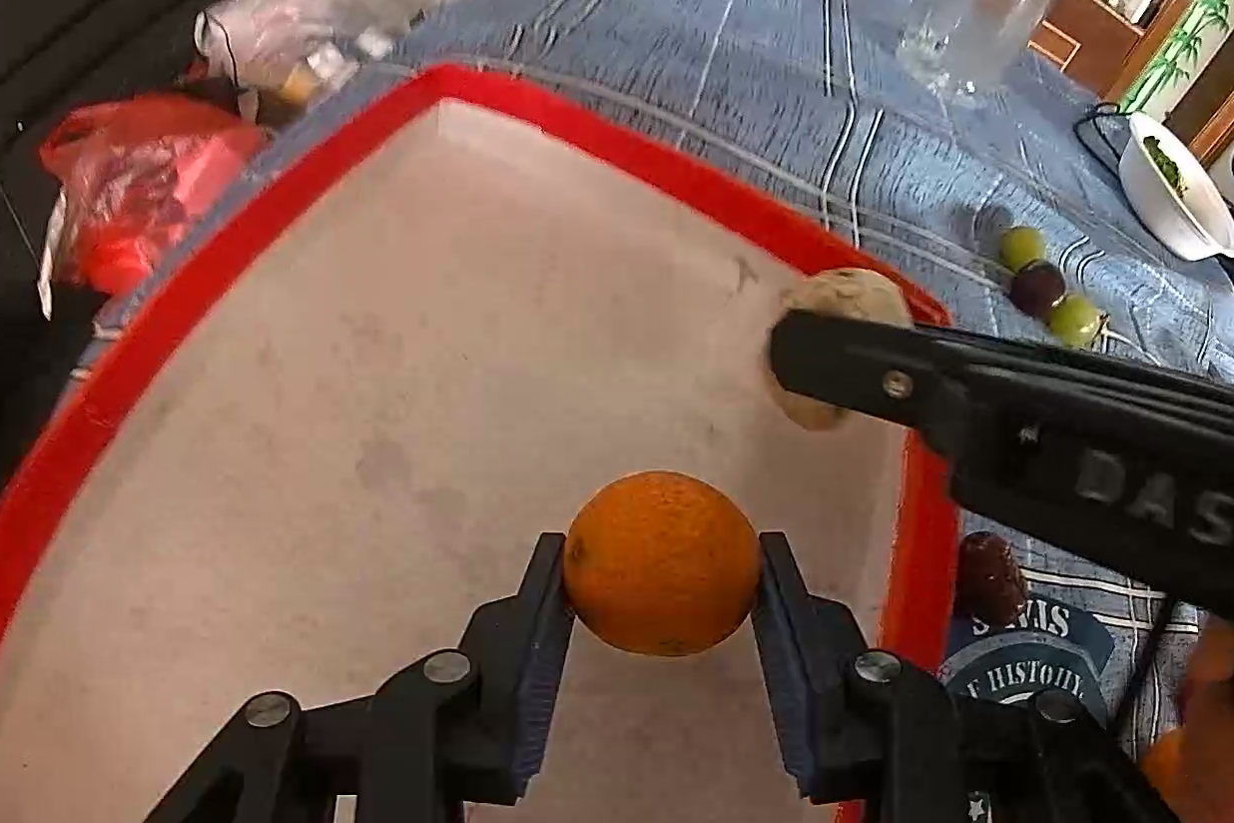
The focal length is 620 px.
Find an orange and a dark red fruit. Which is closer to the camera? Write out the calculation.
Orange: pixel (660, 554), depth ≈ 9.7 cm
Dark red fruit: pixel (992, 590), depth ≈ 16.1 cm
Comparison: 9.7 < 16.1
Closer to the camera: orange
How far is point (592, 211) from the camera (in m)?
0.194
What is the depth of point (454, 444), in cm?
14.6
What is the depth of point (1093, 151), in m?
0.415
